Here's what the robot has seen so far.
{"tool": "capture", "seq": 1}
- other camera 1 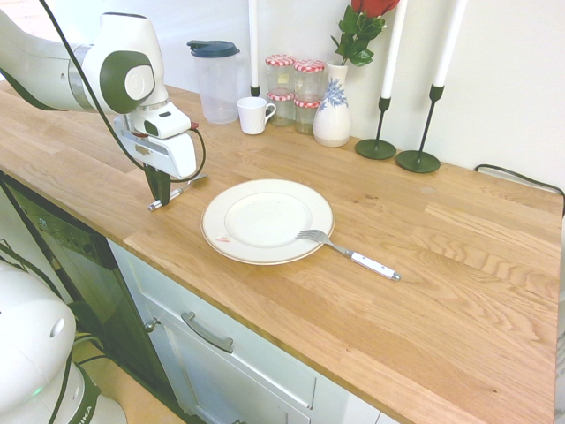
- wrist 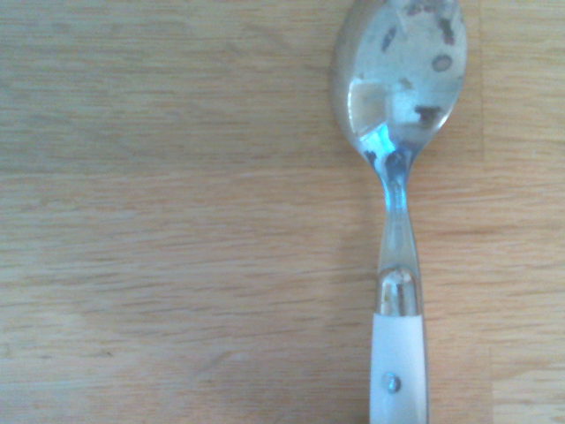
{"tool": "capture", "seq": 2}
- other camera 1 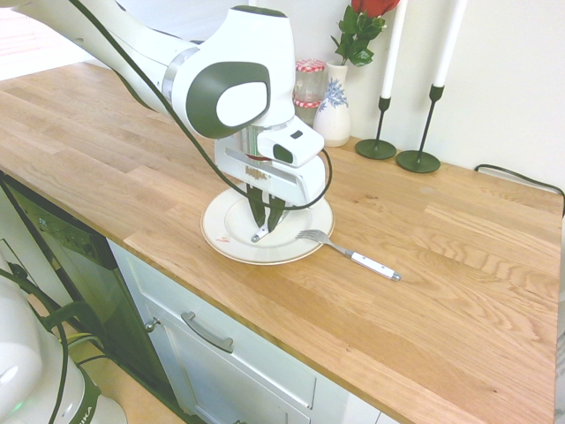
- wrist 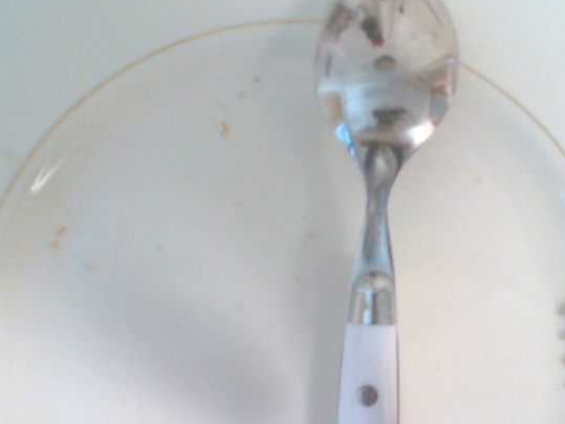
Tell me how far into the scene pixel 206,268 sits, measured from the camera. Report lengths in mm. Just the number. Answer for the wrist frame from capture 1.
145
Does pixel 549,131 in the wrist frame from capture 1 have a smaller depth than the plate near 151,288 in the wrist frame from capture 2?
Yes
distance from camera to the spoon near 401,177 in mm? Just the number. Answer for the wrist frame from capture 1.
133
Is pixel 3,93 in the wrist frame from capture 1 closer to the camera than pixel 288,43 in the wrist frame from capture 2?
Yes
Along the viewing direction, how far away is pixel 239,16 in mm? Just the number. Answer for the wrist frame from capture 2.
170
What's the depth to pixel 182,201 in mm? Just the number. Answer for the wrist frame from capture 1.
145
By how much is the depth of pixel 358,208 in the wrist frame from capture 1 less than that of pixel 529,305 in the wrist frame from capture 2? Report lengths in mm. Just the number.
32
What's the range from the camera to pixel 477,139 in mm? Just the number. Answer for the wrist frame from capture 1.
145
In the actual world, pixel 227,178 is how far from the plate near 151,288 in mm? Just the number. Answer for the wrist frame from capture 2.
37
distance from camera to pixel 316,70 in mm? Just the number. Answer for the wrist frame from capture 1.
144
